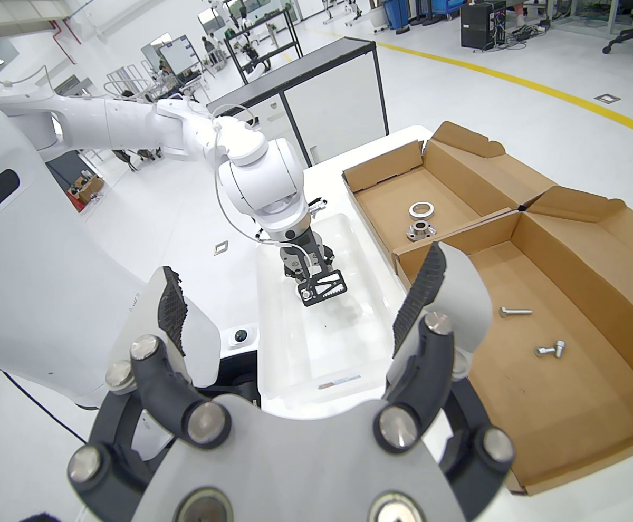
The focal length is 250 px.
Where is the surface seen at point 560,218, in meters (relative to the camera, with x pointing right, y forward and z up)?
(0.411, 0.412, 0.071)

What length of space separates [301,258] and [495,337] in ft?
0.99

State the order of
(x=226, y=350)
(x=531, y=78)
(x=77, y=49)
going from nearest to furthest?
(x=226, y=350) < (x=531, y=78) < (x=77, y=49)

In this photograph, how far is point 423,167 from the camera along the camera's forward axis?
0.66 meters

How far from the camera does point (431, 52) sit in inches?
125.61

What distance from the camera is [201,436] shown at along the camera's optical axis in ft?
0.18

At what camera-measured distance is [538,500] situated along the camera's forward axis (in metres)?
0.24

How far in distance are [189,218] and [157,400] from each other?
9.355ft

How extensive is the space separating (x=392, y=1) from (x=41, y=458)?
6.66 metres

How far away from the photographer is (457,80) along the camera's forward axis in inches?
97.23

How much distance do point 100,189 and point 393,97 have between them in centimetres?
487.3

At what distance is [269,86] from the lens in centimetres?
91.6

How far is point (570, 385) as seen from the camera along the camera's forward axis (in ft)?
0.97

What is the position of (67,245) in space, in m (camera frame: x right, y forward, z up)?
(-0.345, 0.324, 0.021)

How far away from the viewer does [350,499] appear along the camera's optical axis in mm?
49

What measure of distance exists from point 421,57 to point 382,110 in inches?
126.82

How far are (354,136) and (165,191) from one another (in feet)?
10.47

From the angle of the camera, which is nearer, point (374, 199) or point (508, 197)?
point (508, 197)

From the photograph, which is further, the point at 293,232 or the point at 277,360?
the point at 277,360

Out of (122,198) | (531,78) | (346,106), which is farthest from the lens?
(122,198)

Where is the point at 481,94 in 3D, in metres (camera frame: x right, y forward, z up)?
(1.480, 2.164, 1.497)

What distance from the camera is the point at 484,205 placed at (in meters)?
0.49
